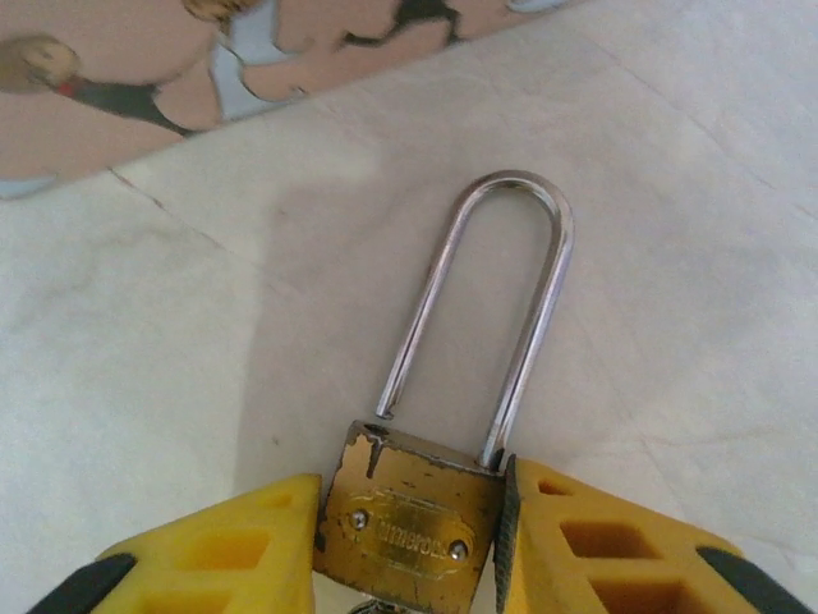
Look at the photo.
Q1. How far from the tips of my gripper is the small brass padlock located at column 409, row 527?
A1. 0.4 in, roughly.

